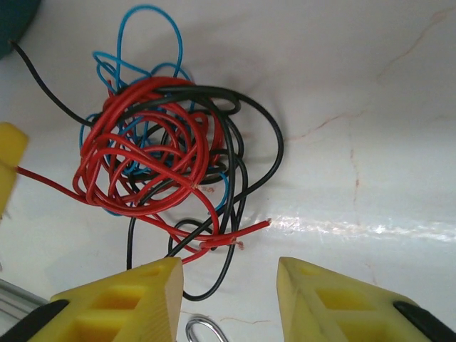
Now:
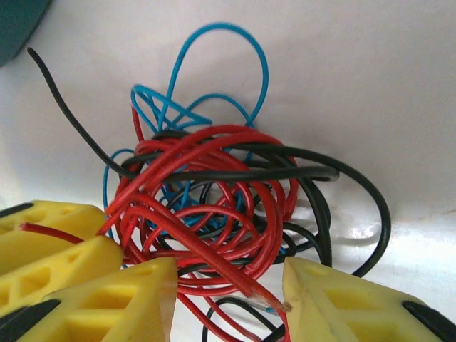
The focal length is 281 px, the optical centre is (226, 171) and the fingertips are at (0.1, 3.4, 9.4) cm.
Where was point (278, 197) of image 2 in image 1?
[202, 122]
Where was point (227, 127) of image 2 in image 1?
[160, 77]
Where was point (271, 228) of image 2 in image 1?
[199, 144]
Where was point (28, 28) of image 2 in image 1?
[22, 25]
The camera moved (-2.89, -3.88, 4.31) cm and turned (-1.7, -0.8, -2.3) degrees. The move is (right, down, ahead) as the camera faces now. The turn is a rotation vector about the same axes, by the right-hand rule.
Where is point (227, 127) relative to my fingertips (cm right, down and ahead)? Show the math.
Match in image 1: (160, 77)
Lens distortion: small
With the camera's turn undone = (160, 77) rotated by (1.7, 0.8, 2.3) degrees = (167, 65)
Disparity in y = 65 - 127 = -62 px
Pixels from centre = 65 - 171 = -106 px
Depth = (focal length * move down - pixels from centre * move ahead) / disparity = (281 * (-3.88) - (-106) * 4.31) / (-62) = (-1090.28 - (-456.86)) / (-62) = -633.42 / (-62) = 10.2 cm
Right of the camera = (x - centre x) * depth / focal length = (227 - 226) * 10.2 / 281 = 0.0 cm
Down from the camera = (y - centre y) * depth / focal length = (127 - 171) * 10.2 / 281 = -1.6 cm
Offset = (right, down, depth) - fingertips = (0.0, -1.6, 10.2) - (0.1, 3.4, 9.4) = (-0.1, -5.0, 0.8) cm
If I closed now, would that point be between the fingertips? no
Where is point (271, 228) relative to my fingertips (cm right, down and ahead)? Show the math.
Match in image 1: (199, 144)
Lens distortion: small
With the camera's turn undone = (199, 144) rotated by (1.7, 0.8, 2.3) degrees = (204, 135)
Disparity in y = 135 - 228 = -93 px
Pixels from centre = 135 - 171 = -36 px
Depth = (focal length * move down - pixels from centre * move ahead) / disparity = (281 * (-3.88) - (-36) * 4.31) / (-93) = (-1090.28 - (-155.16)) / (-93) = -935.12 / (-93) = 10.1 cm
Right of the camera = (x - centre x) * depth / focal length = (271 - 226) * 10.1 / 281 = 1.6 cm
Down from the camera = (y - centre y) * depth / focal length = (228 - 171) * 10.1 / 281 = 2.0 cm
Offset = (right, down, depth) - fingertips = (1.6, 2.0, 10.1) - (0.1, 3.4, 9.4) = (1.5, -1.4, 0.7) cm
If I closed now, would that point be between the fingertips? maybe
